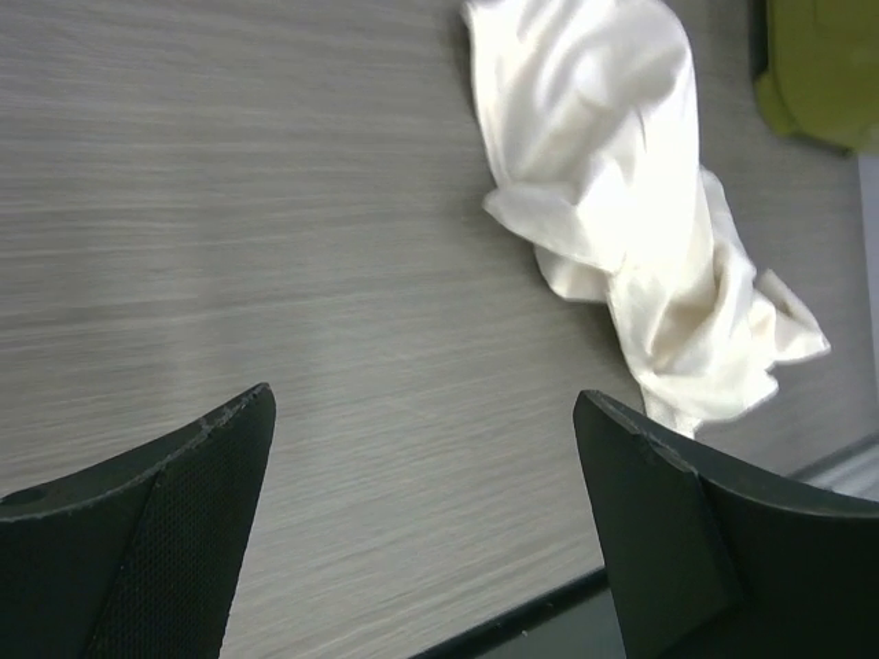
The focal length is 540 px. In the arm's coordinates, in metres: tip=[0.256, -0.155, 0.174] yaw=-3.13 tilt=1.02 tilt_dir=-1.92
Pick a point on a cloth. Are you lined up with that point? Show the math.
Cloth: at (584, 83)
Spot straight below the gripper: (281, 379)
Gap right in the picture ≈ 0.175 m
Gap up in the picture ≈ 0.186 m
Picture right, in the arm's axes = (cos(yaw), sin(yaw)) = (cos(-3.13), sin(-3.13)) = (-1.000, -0.012)
Picture up, in the arm's axes = (-sin(yaw), cos(yaw)) = (0.012, -1.000)
Move = gap right × picture right + gap up × picture up = 0.175 × (-1.000, -0.012) + 0.186 × (0.012, -1.000) = (-0.173, -0.188) m
Target = tip + move = (0.256, -0.155) + (-0.173, -0.188) = (0.083, -0.343) m
Length of the move = √((-0.173)² + (-0.188)²) = 0.255 m
Lined up (within 0.02 m)? 0.255 ≥ 0.02, so no
